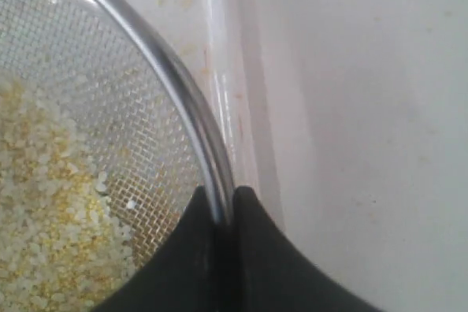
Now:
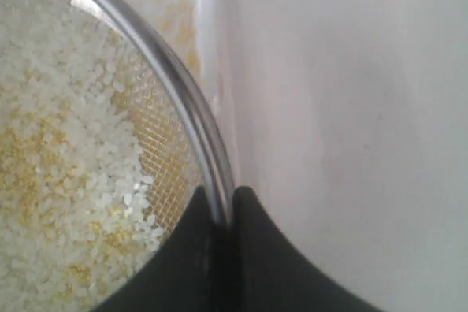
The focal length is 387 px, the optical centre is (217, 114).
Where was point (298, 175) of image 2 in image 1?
[327, 226]
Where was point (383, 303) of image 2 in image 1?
out of view
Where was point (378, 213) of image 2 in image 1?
[417, 269]
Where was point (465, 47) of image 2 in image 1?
out of view
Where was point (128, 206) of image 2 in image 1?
hidden
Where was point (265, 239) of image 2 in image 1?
on the gripper
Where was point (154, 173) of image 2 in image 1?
hidden
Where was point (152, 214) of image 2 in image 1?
hidden
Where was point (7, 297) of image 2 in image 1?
out of view
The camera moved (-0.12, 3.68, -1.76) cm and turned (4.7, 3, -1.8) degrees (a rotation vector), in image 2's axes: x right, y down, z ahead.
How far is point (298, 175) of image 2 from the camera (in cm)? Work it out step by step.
Match in image 1: (327, 226)
Lens distortion: small
Corrected for the turn = (327, 226) rotated by (-4.7, -3, 1.8) degrees = (304, 263)
Parallax in y = 263 - 175 = 88 px
Pixels from centre = 263 - 114 = 149 px
Depth = (focal length * move down - pixels from centre * move ahead) / parallax = (387 * 3.68 - 149 * (-1.76)) / 88 = (1424.16 - (-262.24)) / 88 = 1686.4 / 88 = 19.2 cm
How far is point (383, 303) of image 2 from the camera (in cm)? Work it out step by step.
Match in image 1: out of view, so can't triangulate
Depth by eye ≈ 18.5 cm
